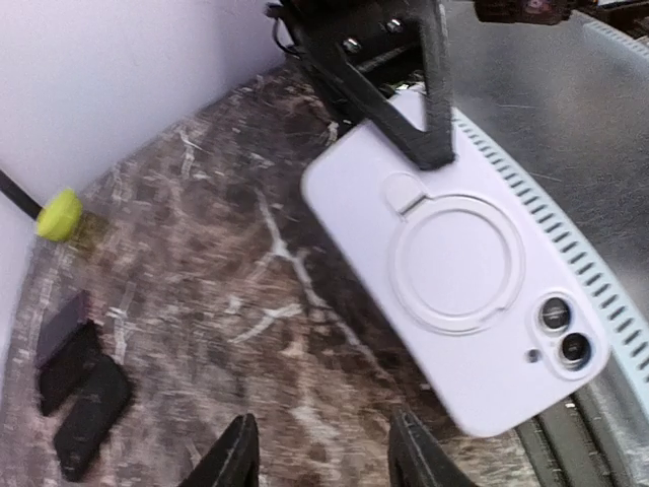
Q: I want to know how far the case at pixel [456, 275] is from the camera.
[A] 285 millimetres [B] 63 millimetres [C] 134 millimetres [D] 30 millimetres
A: [C] 134 millimetres
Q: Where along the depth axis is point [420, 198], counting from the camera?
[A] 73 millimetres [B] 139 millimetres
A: [B] 139 millimetres
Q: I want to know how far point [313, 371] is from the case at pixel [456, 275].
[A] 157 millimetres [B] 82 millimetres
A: [A] 157 millimetres
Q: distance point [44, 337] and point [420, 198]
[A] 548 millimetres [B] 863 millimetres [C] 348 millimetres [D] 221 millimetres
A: [A] 548 millimetres
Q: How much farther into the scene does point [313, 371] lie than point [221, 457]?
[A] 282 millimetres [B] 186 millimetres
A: [B] 186 millimetres
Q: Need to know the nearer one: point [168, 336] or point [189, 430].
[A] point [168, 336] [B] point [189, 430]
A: [B] point [189, 430]
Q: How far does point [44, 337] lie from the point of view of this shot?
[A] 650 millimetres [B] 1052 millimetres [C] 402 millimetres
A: [C] 402 millimetres
